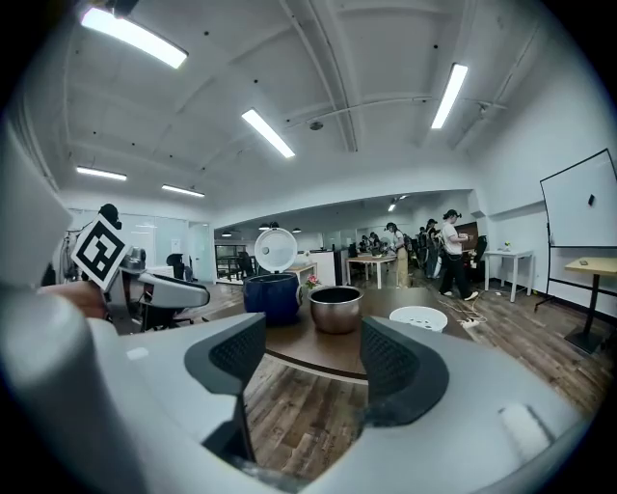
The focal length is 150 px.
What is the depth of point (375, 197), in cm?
301.6
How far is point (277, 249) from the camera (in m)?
0.868
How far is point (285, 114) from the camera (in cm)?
217.6
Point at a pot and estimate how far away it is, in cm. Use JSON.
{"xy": [335, 309], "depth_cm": 48.8}
